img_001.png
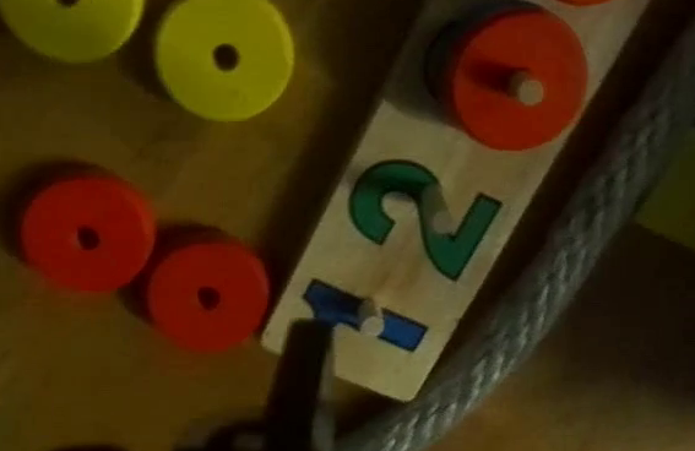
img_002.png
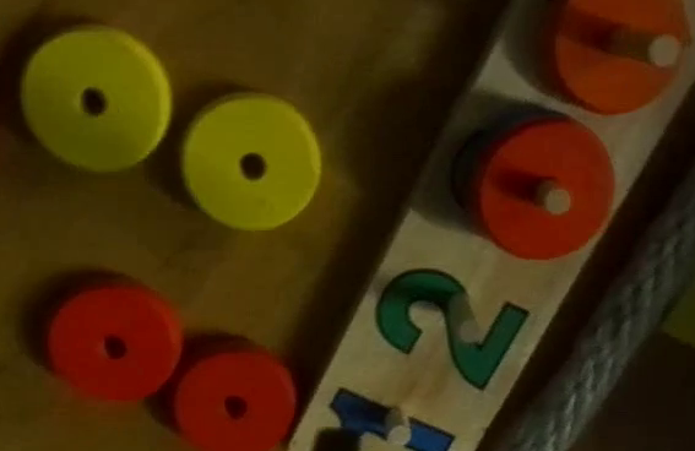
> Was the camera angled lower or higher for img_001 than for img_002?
Lower
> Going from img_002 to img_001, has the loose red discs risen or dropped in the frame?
Risen
